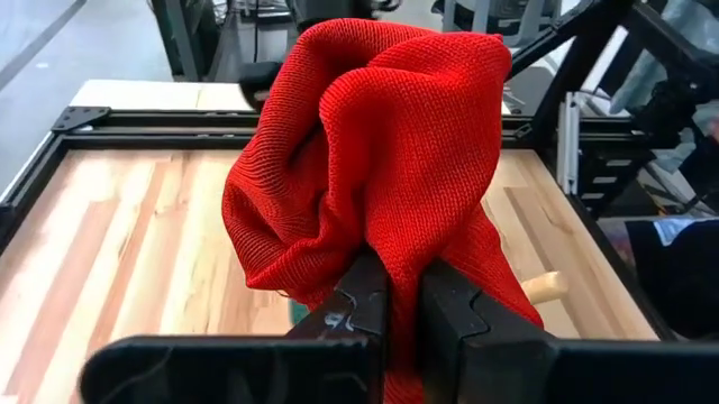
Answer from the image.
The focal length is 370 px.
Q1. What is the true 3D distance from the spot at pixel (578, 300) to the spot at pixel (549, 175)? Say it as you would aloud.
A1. twenty-three centimetres

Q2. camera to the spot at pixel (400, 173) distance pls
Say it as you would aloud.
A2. nine centimetres

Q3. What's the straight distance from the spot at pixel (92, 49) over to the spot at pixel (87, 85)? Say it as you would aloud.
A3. two hundred thirteen centimetres

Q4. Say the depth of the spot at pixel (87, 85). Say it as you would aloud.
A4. sixty-two centimetres

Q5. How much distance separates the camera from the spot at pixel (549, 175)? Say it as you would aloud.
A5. fifty-eight centimetres

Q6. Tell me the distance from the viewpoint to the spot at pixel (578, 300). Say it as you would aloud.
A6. forty-three centimetres

